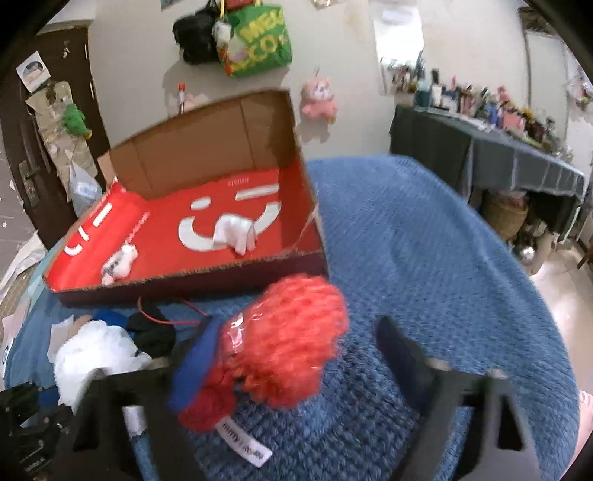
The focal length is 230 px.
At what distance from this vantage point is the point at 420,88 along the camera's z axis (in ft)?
2.73

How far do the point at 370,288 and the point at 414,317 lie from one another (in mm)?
41

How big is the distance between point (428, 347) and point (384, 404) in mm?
48

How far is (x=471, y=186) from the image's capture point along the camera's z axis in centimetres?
60.7

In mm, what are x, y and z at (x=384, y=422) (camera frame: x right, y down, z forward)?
(49, 99, 89)

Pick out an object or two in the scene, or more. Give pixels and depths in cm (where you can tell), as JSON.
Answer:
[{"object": "cluttered table", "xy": [520, 155]}, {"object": "white cloth", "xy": [237, 230], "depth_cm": 20.6}, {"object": "small plush", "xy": [118, 265], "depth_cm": 20.7}]

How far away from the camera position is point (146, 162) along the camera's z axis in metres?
0.33

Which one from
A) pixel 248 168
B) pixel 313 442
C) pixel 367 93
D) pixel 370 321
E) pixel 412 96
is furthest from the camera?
pixel 367 93

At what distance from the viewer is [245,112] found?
307mm

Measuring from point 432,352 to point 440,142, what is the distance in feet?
2.84

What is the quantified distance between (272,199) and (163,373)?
0.25 meters

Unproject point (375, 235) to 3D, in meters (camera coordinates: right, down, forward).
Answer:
(0.077, -0.005, 0.215)

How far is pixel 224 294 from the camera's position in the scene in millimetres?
175

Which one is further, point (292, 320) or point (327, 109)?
point (327, 109)

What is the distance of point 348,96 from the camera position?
40.19 inches

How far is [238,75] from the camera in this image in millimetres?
860

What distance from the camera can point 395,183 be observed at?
29.5cm
